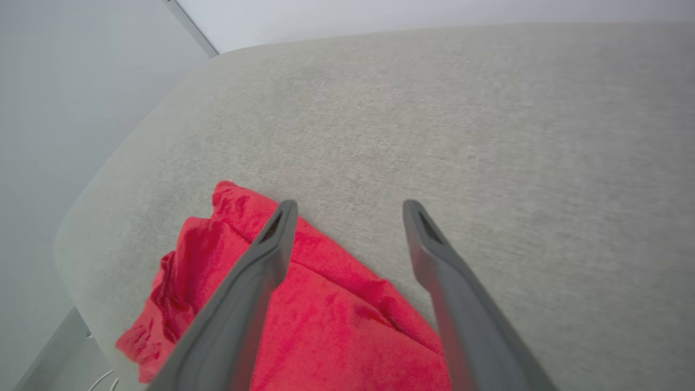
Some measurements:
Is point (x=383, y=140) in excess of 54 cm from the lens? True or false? false
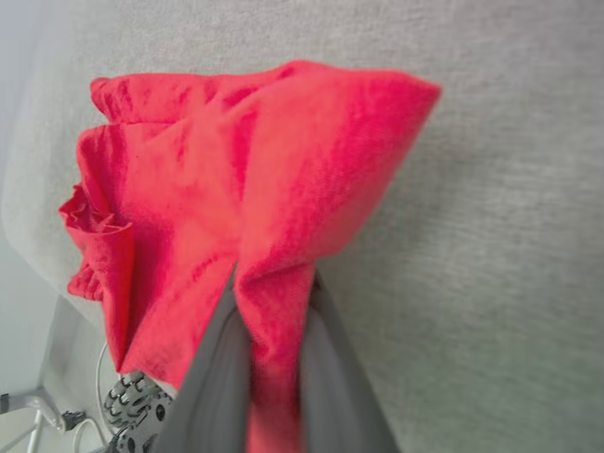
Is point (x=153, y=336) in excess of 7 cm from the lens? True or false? true
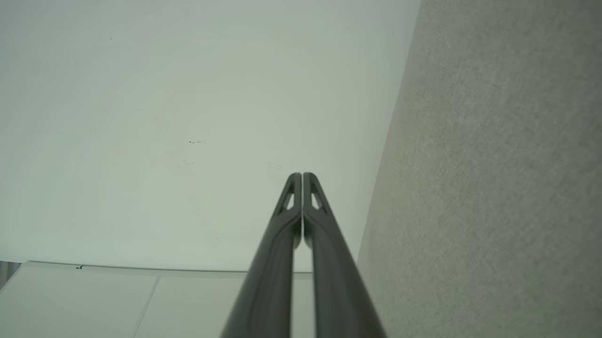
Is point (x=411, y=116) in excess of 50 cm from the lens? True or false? false
